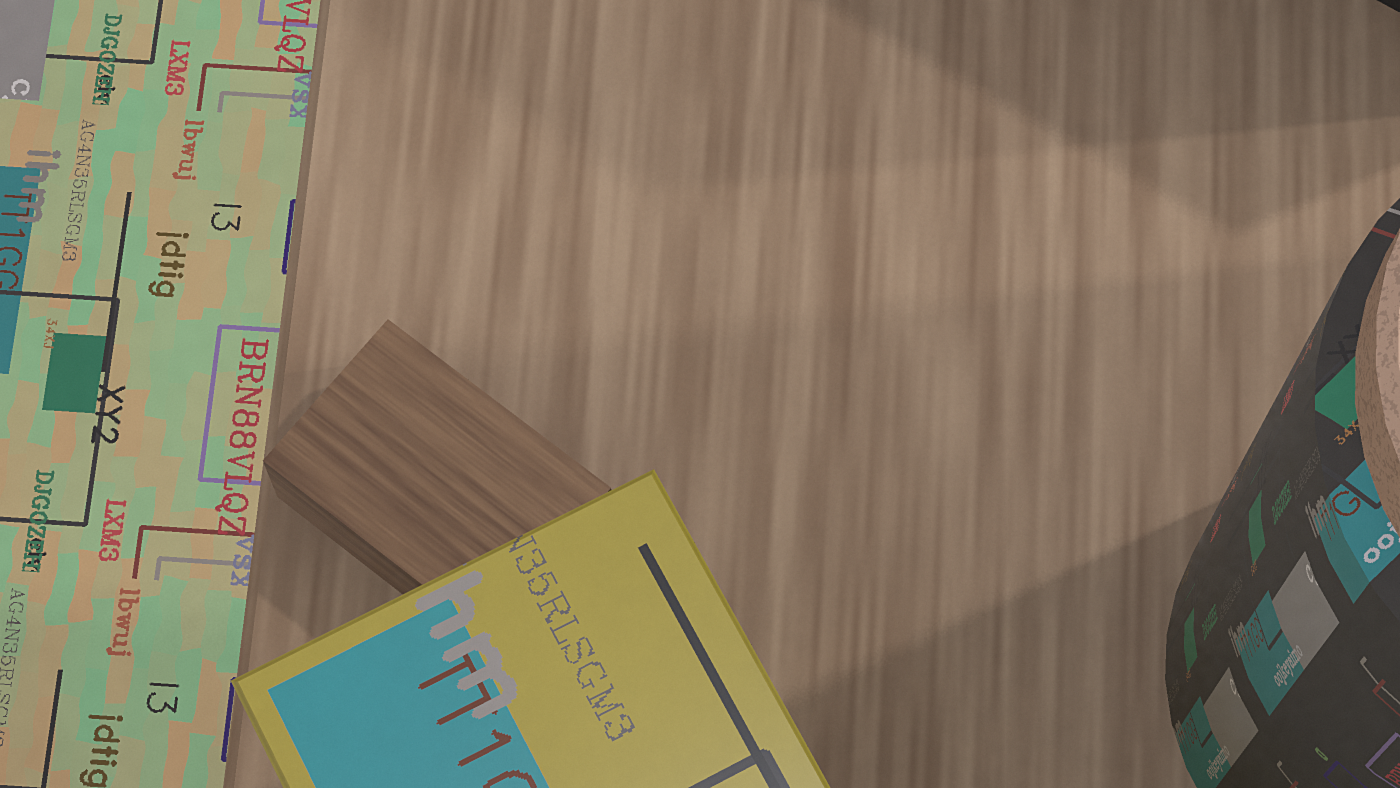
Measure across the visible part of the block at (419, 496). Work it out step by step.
Actual size ≈ 3.2 cm
Edge pixels: (366, 565), (495, 400)
Size in the image = √((495 − 366)² + (565 − 400)²) = 209 px
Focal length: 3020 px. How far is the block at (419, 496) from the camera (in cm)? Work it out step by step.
Distance = focal length × actual size ÷ size in the image = 3020 × 3.2 ÷ 209 = 46.2 cm
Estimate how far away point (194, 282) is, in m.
1.304
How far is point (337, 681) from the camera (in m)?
0.387
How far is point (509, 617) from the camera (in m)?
0.390
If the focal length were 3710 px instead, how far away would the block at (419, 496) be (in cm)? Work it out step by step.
Distance = focal length × actual size ÷ size in the image = 3710 × 3.2 ÷ 209 = 56.8 cm
